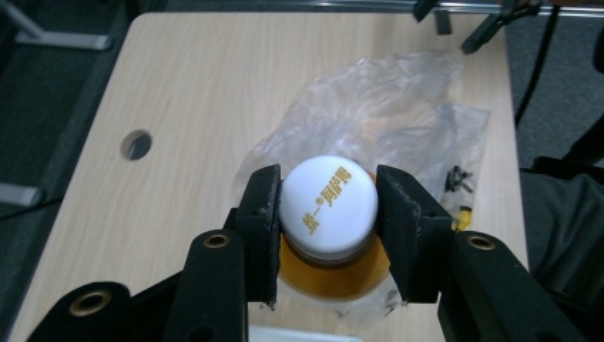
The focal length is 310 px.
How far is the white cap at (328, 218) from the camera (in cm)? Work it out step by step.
True span ≈ 3.2 cm
Opposite edges: (328, 156), (328, 261)
Span in pixels = 261 - 156 = 105 px
Distance from the camera = focal length * true span / span in pixels = 310 * 3.2 / 105 = 9.4 cm
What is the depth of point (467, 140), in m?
0.36
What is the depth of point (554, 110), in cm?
105.8
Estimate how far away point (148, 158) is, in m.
0.45
